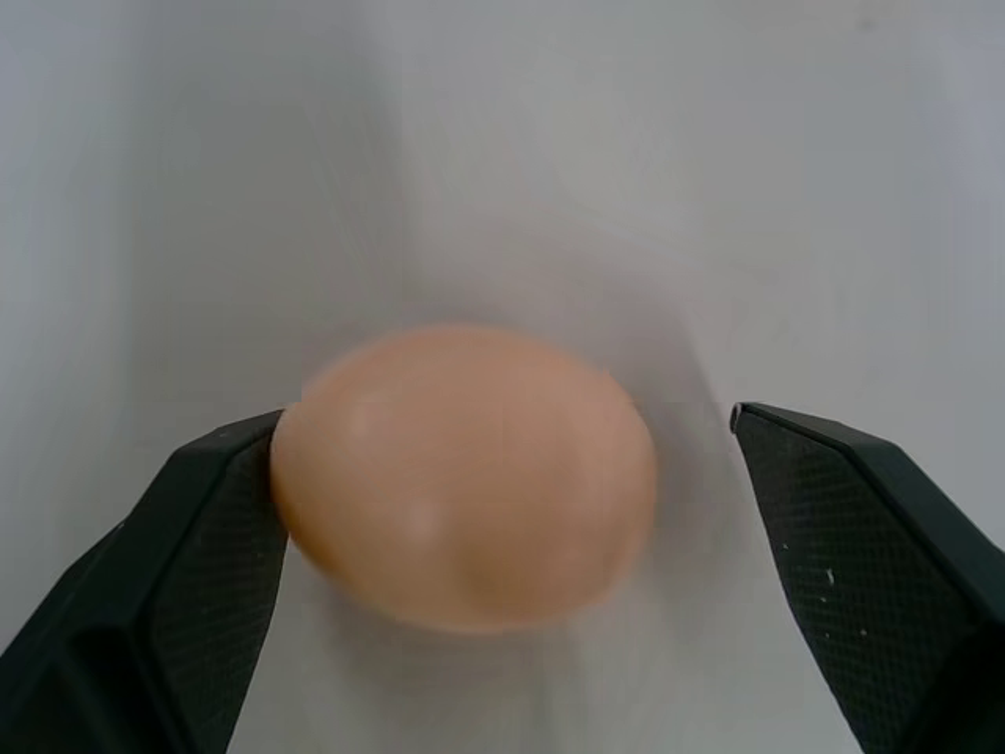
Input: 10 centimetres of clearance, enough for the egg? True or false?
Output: true
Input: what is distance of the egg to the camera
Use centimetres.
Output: 7.4 centimetres
